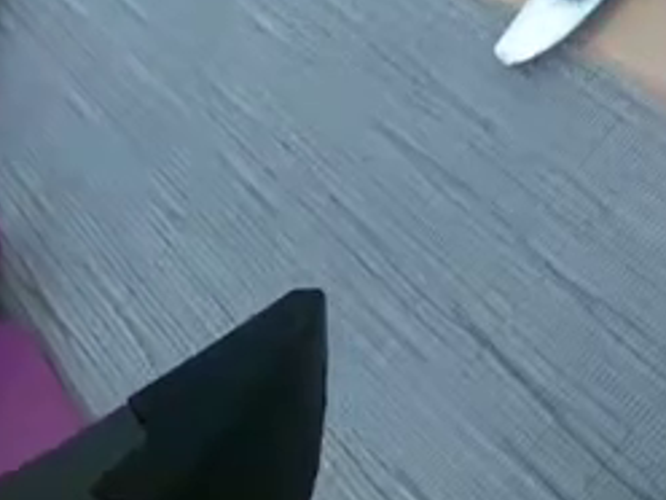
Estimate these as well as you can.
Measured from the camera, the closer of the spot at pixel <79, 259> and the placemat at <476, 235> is the placemat at <476, 235>.
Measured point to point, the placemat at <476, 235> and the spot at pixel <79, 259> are 12.1 cm apart.
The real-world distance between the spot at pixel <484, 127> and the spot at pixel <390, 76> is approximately 3.1 cm.
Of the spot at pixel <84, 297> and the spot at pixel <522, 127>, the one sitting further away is the spot at pixel <84, 297>.
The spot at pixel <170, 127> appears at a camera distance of 25.0 cm.
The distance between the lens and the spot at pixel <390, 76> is 21.5 cm.
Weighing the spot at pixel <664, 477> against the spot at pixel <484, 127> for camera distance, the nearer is the spot at pixel <664, 477>.
